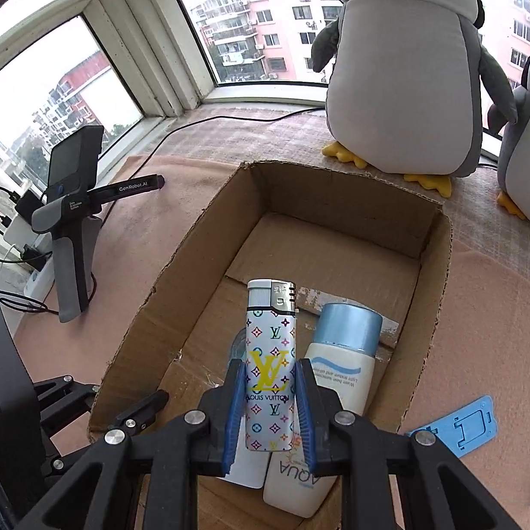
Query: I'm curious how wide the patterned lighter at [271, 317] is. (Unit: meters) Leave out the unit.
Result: 0.021
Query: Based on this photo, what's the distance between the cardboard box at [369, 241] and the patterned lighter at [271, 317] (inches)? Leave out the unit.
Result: 5.5
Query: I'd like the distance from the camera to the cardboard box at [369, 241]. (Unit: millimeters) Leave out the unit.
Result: 215
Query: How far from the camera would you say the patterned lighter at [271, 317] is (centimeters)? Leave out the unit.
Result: 12.1
